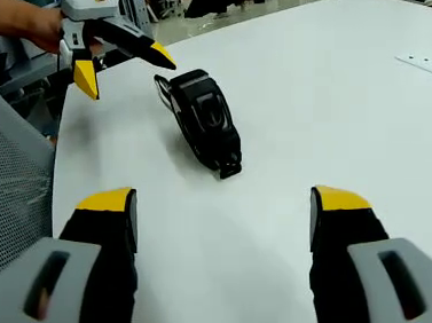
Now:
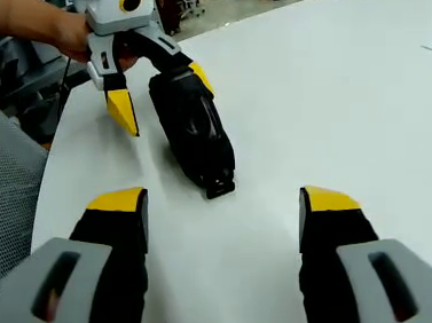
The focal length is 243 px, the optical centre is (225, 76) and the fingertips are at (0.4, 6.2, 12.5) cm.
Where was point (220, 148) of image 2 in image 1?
[231, 137]
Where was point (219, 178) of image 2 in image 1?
[229, 162]
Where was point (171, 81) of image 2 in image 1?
[190, 83]
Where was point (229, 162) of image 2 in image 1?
[237, 148]
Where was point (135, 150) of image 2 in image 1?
[143, 143]
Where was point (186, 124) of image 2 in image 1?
[207, 117]
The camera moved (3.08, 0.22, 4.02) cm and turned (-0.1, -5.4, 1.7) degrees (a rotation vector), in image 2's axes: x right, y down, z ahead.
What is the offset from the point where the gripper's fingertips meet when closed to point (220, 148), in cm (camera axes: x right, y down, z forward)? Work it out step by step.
Same point in image 1: (231, 137)
Lens distortion: small
Corrected for the turn = (231, 137) rotated by (0.1, 5.4, -1.7) degrees = (256, 136)
Shift in x = 256 - 220 = 36 px
Pixels from centre = 256 - 225 = 31 px
Depth = (focal length · move right - pixels from centre · move ahead) / shift = (243 · 3.08 - 31 · 4.02) / 36 = (748.44 - 124.62) / 36 = 623.82 / 36 = 17.3 cm
Right of the camera ≈ -0.3 cm
Down from the camera ≈ 5.3 cm
From the fingertips = (right, down, depth) - fingertips = (-0.3, 5.3, 17.3) - (0.4, 6.2, 12.5) = (-0.7, -0.9, 4.8) cm
Would closing now pinch that exact spot? no
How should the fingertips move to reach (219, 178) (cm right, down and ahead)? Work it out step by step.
Same point in image 1: (229, 162)
Lens distortion: small
Corrected for the turn = (229, 162) rotated by (0.1, 5.4, -1.7) degrees = (255, 162)
Shift in x = 255 - 219 = 36 px
Pixels from centre = 255 - 225 = 30 px
Depth = (focal length · move right - pixels from centre · move ahead) / shift = (243 · 3.08 - 30 · 4.02) / 36 = (748.44 - 120.6) / 36 = 627.84 / 36 = 17.4 cm
Right of the camera ≈ -0.5 cm
Down from the camera ≈ 7.8 cm
From the fingertips = (right, down, depth) - fingertips = (-0.5, 7.8, 17.4) - (0.4, 6.2, 12.5) = (-0.9, 1.6, 4.9) cm
Would closing now pinch that exact spot? no
